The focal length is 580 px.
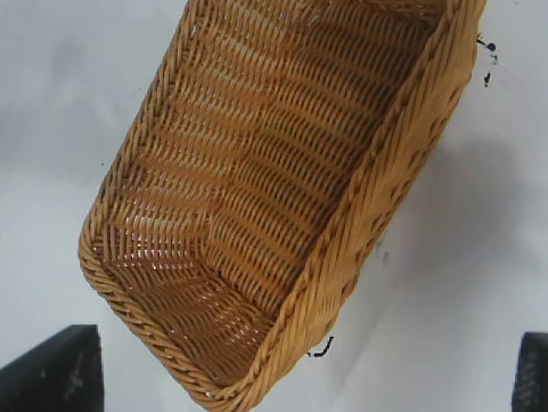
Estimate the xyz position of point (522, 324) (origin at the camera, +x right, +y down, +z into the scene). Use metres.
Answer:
(0.131, 0.063, 0.303)

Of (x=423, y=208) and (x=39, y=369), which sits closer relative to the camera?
(x=39, y=369)

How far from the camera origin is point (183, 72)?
37.7cm

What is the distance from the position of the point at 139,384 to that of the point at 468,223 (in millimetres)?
287

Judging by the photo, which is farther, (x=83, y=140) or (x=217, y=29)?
(x=83, y=140)

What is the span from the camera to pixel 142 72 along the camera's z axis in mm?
511

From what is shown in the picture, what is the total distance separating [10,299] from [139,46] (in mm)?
272

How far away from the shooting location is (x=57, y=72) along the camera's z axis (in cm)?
58.4

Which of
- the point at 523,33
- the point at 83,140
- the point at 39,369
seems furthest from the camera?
the point at 83,140

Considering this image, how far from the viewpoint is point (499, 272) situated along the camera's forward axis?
0.31 metres

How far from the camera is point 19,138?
0.61 meters

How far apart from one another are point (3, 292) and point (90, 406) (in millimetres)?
522

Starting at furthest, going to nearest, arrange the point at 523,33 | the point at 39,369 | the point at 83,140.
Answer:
the point at 83,140
the point at 523,33
the point at 39,369

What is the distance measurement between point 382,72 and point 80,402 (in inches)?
11.85

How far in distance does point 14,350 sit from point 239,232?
0.940ft

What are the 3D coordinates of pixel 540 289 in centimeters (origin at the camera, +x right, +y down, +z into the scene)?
(14.0, 4.4, 30.0)

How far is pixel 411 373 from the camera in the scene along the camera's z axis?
1.100 feet

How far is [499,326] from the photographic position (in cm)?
31.0

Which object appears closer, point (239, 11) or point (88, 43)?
point (239, 11)

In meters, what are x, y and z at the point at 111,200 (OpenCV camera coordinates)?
(-0.104, -0.004, 0.382)

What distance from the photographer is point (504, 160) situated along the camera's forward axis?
1.051 feet

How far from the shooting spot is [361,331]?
357mm

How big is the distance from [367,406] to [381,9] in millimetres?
248
